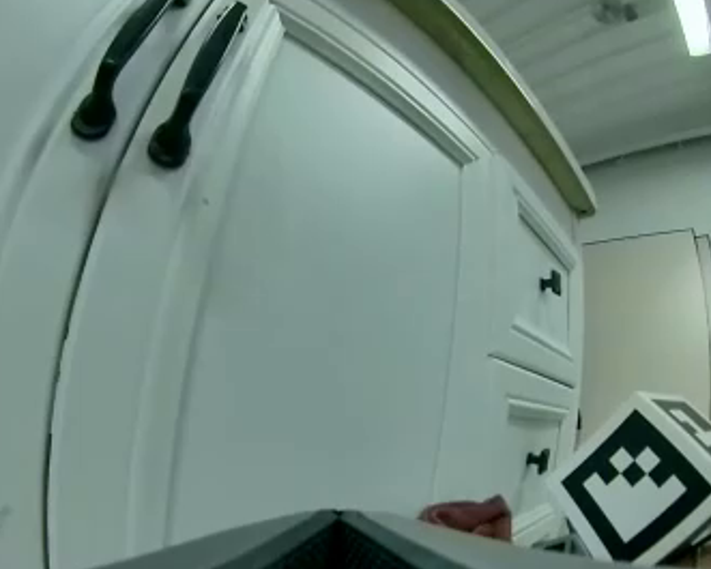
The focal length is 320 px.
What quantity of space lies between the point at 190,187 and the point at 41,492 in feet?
0.478

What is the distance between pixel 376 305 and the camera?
0.205 metres

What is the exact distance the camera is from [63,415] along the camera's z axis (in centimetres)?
8.8

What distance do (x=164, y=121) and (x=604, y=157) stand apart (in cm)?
353.6

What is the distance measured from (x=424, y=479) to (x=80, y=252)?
248 mm

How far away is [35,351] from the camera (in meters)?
0.088

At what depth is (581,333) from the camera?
0.490 meters

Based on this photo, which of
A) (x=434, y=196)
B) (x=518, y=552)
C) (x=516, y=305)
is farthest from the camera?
(x=516, y=305)

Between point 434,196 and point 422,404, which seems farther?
point 434,196

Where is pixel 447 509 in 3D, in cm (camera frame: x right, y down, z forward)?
(7.2, 16.3, 19.9)

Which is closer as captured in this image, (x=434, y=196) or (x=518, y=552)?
(x=518, y=552)

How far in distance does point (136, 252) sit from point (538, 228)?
0.434 metres

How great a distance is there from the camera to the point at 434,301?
0.243 meters

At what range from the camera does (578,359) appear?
18.31 inches

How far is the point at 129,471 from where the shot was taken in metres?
0.098

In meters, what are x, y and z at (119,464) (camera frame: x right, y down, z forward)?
(-0.095, 0.069, 0.096)

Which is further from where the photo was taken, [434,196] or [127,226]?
[434,196]

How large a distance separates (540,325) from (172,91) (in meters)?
0.418

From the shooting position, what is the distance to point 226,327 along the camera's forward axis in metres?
0.142

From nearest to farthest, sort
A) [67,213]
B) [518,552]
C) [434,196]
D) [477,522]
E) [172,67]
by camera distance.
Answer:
[518,552]
[67,213]
[172,67]
[477,522]
[434,196]

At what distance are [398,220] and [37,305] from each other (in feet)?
0.699

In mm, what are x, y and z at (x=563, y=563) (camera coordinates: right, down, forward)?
(53, 64, 54)

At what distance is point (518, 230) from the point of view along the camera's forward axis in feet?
1.209
